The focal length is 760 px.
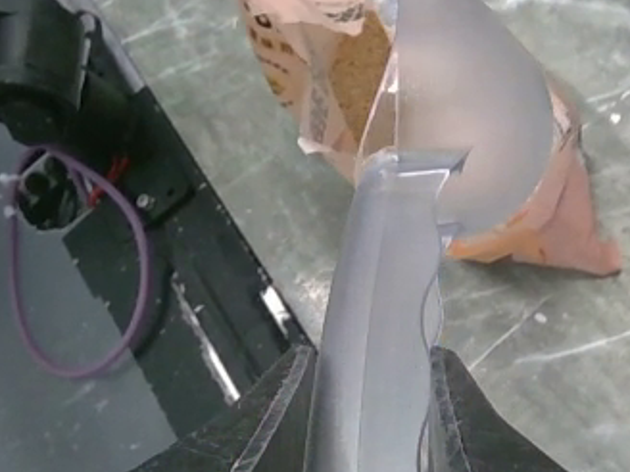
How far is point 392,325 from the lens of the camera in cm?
13.8

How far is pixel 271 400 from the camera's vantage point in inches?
4.32

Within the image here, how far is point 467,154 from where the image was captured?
0.169m

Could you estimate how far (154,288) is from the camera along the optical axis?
1.929 feet

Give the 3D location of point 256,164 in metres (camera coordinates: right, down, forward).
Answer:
(-0.043, -0.055, 0.589)

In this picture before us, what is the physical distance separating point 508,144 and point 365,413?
3.10 inches

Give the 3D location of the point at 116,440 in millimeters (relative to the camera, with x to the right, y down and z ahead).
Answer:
(-144, 150, 563)

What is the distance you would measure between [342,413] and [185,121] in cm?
52.6

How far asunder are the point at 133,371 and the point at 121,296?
0.060 metres

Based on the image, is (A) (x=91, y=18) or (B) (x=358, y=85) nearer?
(B) (x=358, y=85)

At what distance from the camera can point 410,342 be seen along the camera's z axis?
136 millimetres

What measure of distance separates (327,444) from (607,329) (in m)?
0.370

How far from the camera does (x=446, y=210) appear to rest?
0.161m

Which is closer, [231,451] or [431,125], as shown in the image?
[231,451]

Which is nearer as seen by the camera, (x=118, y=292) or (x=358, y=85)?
(x=358, y=85)

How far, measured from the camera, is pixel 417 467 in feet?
0.392

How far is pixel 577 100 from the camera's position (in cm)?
49.9

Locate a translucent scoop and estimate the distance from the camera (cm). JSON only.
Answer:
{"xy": [461, 98], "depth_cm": 17.1}
